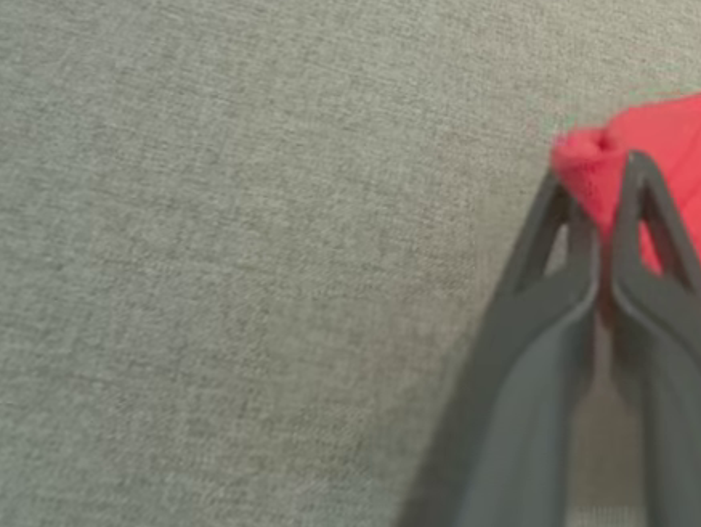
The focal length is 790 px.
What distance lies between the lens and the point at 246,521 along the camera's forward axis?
169mm

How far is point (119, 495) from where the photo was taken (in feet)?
0.55

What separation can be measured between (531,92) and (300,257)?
8.8cm

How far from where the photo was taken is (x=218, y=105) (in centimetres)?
20.9

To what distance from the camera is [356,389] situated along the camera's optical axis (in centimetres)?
18.1

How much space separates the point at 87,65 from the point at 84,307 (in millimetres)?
64

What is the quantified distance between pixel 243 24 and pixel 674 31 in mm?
146

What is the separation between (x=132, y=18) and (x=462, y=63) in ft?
0.29

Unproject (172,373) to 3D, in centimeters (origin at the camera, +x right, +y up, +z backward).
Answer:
(-3.4, -2.1, -17.9)

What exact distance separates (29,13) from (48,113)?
0.105ft

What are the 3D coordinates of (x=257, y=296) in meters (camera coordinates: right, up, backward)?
(-0.019, -0.006, -0.187)

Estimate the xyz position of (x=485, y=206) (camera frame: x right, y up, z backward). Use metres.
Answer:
(0.034, 0.015, -0.206)

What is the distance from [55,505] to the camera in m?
0.17

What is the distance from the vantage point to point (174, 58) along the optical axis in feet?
0.70

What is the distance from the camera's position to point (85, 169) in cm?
19.6

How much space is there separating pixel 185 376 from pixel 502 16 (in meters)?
0.14

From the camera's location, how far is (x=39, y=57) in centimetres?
20.9

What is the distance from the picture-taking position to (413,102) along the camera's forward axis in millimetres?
219

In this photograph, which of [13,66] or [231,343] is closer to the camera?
[231,343]
